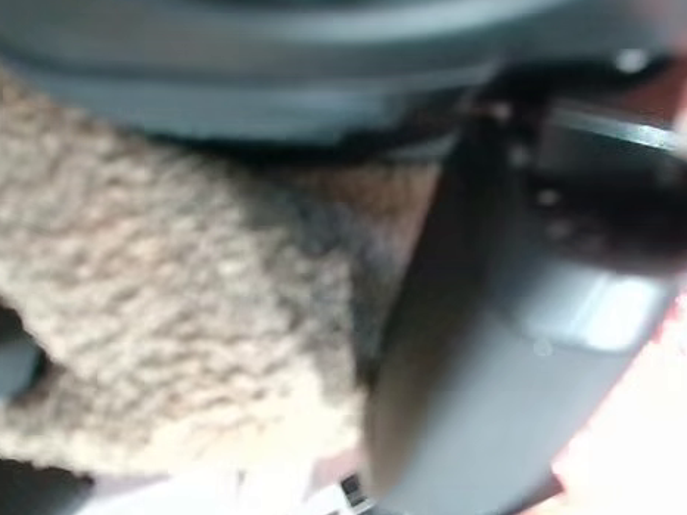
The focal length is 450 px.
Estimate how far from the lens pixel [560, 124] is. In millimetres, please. It's about 54 mm away.
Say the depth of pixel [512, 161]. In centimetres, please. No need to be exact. Close to 5 cm.
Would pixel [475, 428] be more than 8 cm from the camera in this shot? No.
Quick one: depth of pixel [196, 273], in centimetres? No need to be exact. Approximately 9 cm.
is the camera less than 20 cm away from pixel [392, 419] Yes.
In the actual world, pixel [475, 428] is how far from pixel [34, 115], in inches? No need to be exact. Straight line: 4 in.
